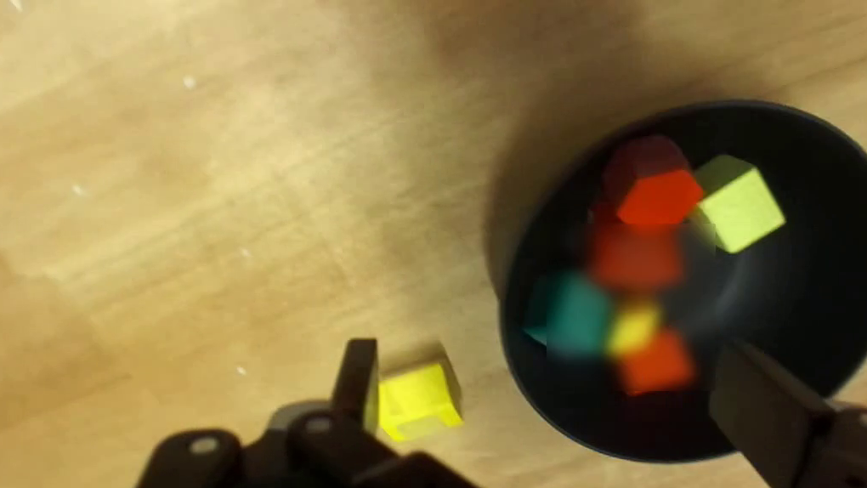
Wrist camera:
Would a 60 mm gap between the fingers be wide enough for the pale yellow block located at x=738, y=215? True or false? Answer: true
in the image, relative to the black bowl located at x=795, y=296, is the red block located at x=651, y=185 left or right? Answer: left
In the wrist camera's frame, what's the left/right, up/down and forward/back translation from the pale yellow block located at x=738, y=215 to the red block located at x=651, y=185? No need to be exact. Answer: left: 41 mm / up: 12 mm / back: 7 mm
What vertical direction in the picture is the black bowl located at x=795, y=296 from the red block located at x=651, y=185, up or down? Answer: down
